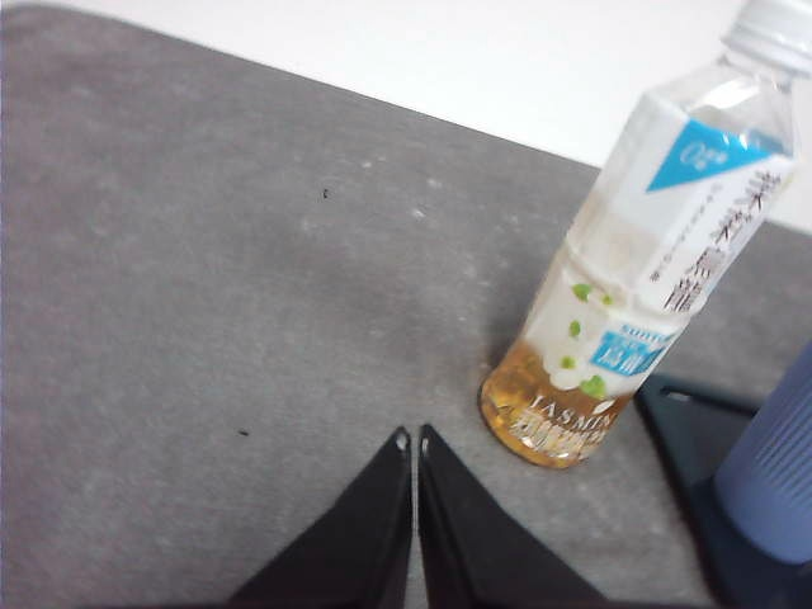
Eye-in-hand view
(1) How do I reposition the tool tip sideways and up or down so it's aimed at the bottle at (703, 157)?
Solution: It needs 9.8 cm right and 4.9 cm up.
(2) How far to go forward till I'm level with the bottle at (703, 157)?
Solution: About 9.9 cm.
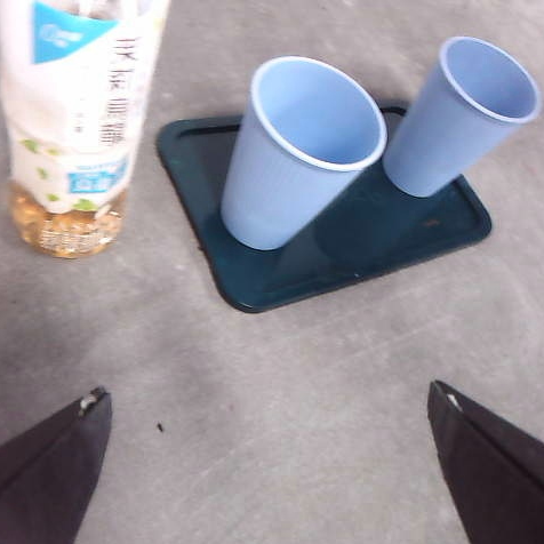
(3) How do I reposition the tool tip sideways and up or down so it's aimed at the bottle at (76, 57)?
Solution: It needs 7.4 cm left and 7.9 cm up.
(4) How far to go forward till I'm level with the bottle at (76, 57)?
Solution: About 10.5 cm.
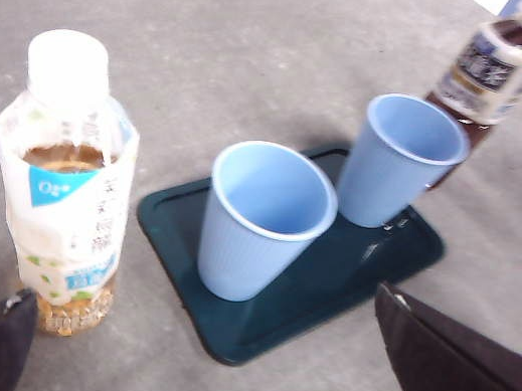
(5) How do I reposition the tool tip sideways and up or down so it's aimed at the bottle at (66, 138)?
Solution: It needs 6.1 cm left and 2.4 cm up.
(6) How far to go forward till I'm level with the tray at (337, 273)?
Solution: About 24.1 cm.
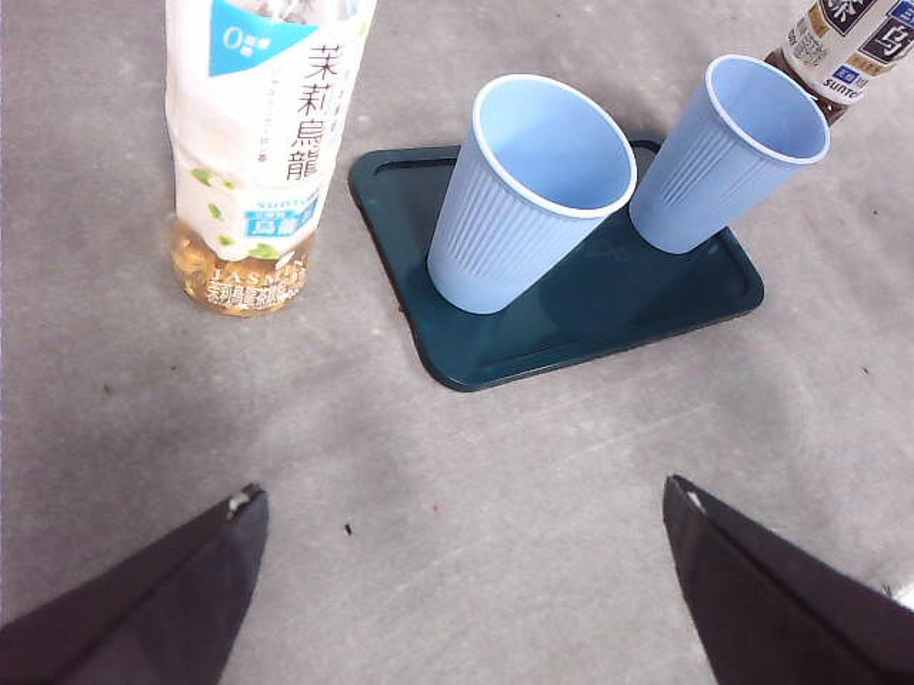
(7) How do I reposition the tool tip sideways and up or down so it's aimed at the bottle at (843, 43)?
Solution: It needs 23.1 cm right and 10.5 cm up.
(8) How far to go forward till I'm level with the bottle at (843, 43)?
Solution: About 33.7 cm.
